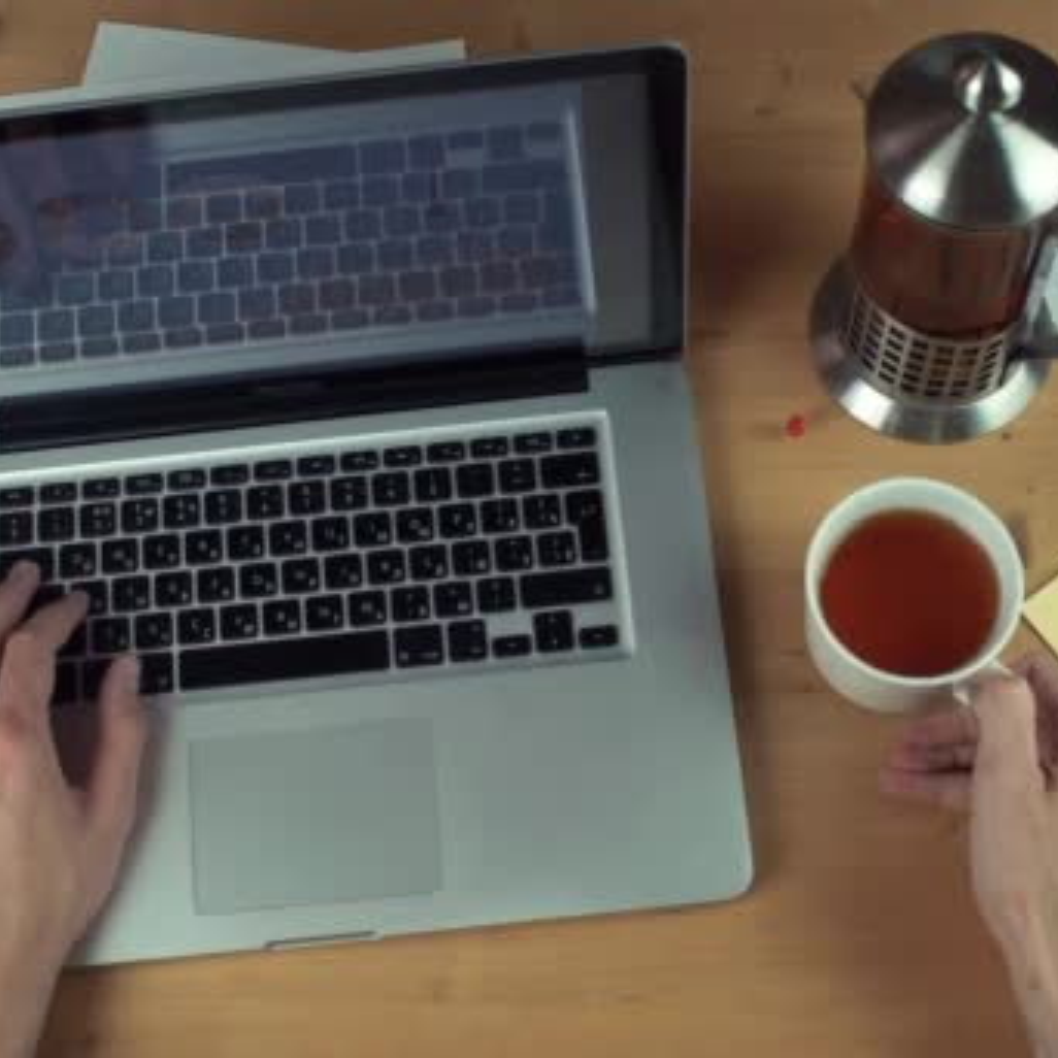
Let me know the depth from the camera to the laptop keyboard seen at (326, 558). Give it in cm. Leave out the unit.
107.4
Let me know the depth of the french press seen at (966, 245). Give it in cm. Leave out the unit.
97.4
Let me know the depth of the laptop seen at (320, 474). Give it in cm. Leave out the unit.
108.7
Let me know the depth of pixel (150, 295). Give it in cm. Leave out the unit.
106.9
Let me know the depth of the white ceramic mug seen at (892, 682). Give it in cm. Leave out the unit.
99.9
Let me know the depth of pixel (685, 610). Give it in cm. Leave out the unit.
106.5
